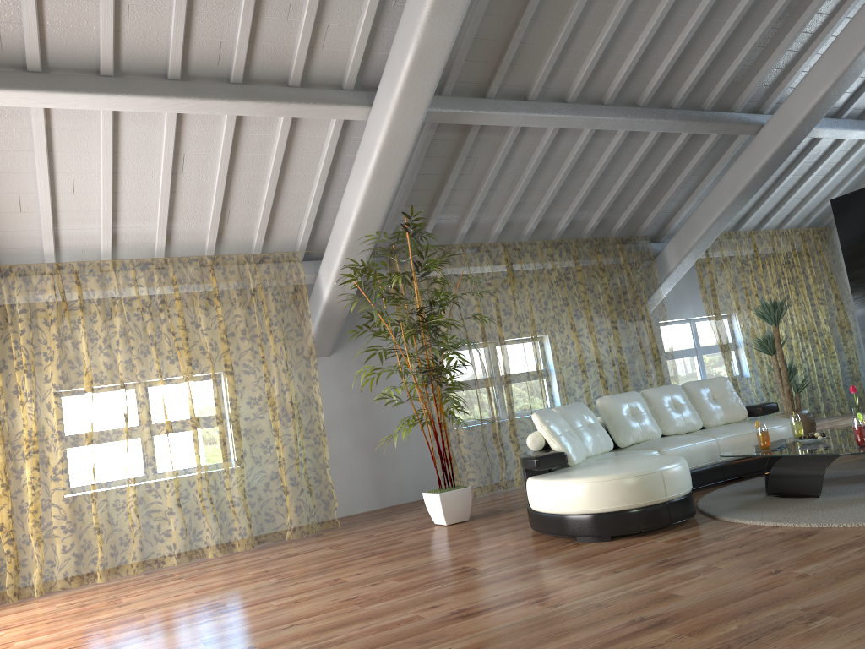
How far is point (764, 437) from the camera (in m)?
4.832
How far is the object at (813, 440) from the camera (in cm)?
482.5
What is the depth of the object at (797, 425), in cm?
520.9
